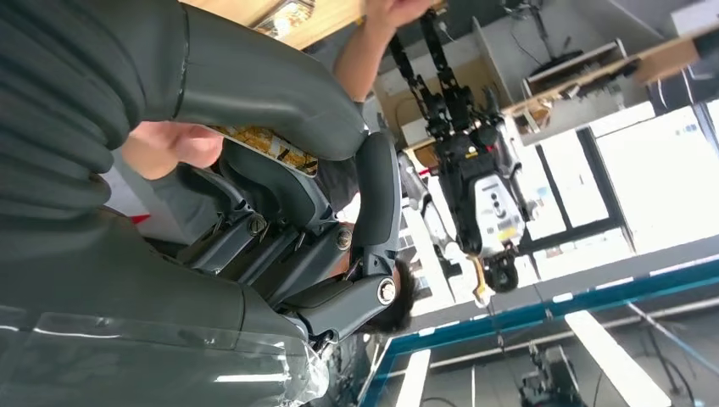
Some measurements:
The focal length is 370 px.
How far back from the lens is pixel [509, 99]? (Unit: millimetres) Approximately 2556 mm.
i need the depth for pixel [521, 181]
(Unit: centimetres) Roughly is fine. Approximately 202 cm.
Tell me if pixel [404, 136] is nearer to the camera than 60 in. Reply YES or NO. NO.
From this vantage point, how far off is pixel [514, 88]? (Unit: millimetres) Approximately 2579 mm.
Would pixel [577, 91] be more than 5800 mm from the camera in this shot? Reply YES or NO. NO.
